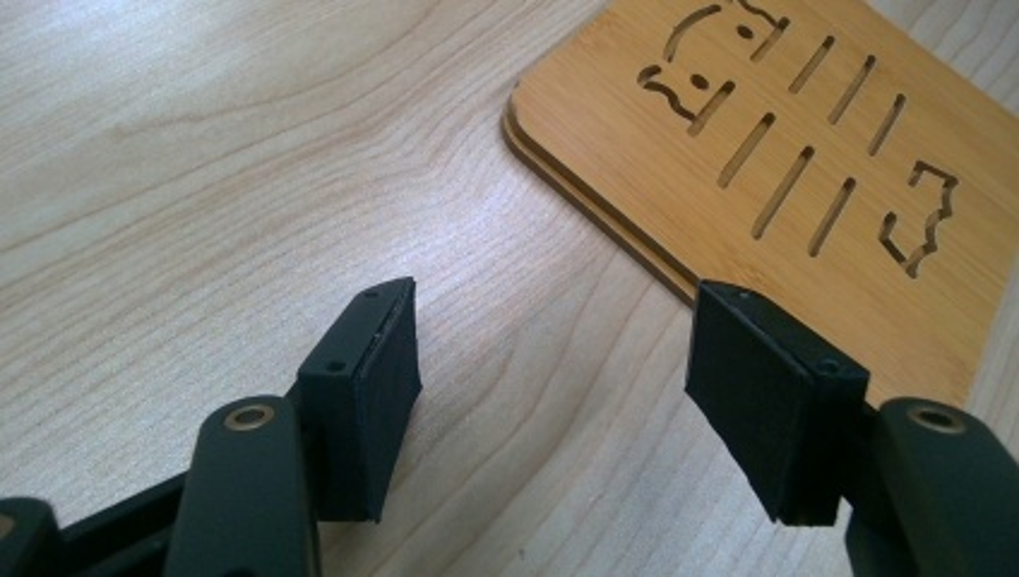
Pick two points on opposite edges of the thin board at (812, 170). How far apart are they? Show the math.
Physical span ≈ 14.2 cm
Edges: (575, 37), (1006, 280)
Span in the image = √((1006 - 575)² + (280 - 37)²) = 495 px
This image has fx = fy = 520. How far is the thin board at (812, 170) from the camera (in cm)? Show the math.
Distance = focal length × physical span / span in the image = 520 × 14.2 / 495 = 14.9 cm
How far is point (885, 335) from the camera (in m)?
0.133
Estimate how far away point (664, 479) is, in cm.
11.5
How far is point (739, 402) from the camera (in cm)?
8.1
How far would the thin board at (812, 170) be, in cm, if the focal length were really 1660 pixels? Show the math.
Distance = focal length × physical span / span in the image = 1660 × 14.2 / 495 = 47.6 cm
